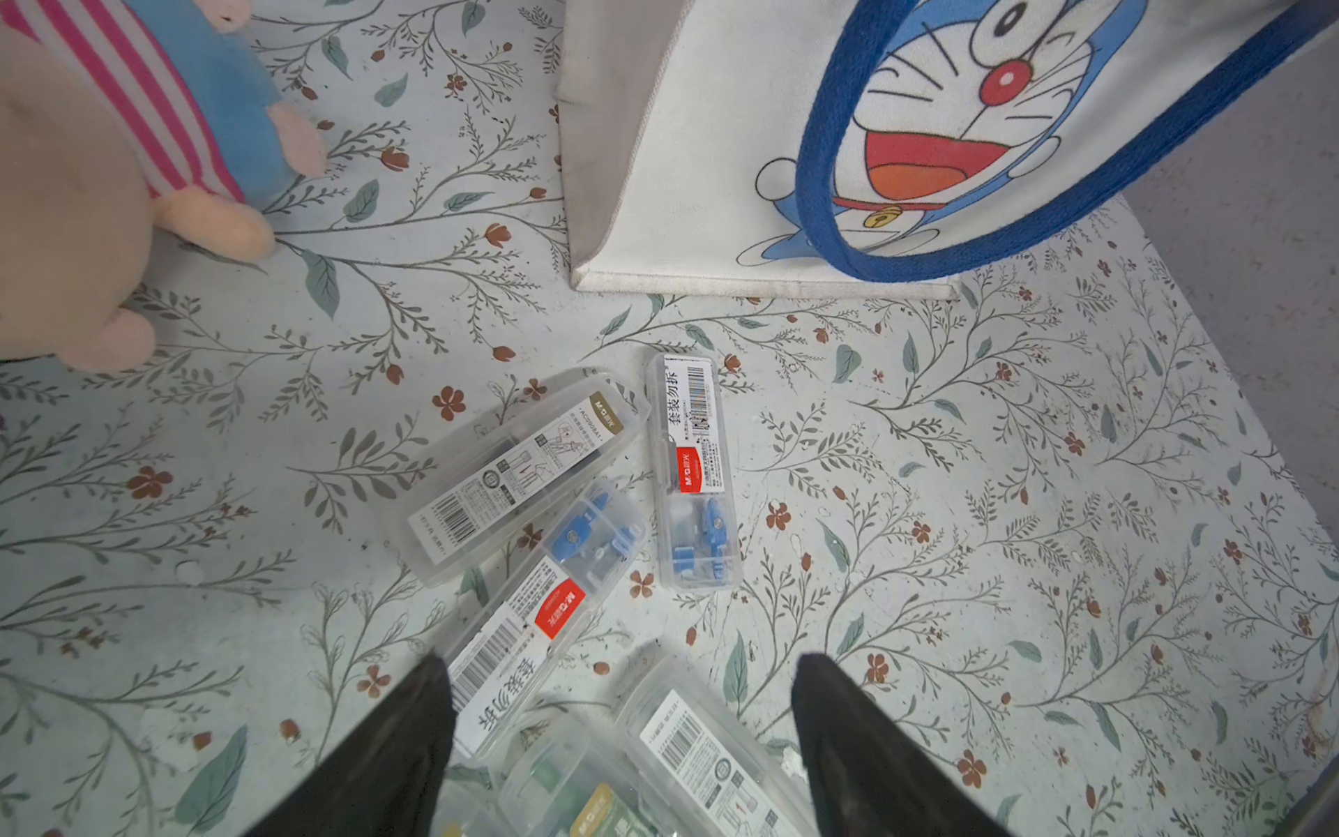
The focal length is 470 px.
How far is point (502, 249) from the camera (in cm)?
28.2
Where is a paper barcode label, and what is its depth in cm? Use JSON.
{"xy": [722, 789], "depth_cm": 21.1}
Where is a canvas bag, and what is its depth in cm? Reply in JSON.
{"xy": [811, 164], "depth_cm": 18.3}
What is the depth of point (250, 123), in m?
0.210
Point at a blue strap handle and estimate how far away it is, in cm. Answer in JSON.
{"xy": [844, 74], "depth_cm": 15.8}
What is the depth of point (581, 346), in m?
0.279
